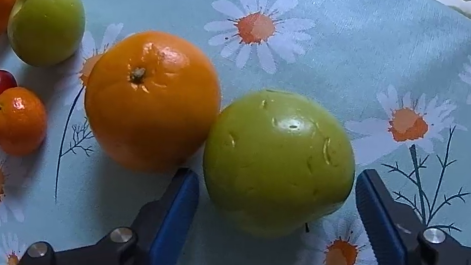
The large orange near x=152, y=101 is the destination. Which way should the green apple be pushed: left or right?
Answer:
Left.
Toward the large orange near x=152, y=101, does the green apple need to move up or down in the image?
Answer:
Up.
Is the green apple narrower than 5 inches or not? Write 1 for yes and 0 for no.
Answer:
1
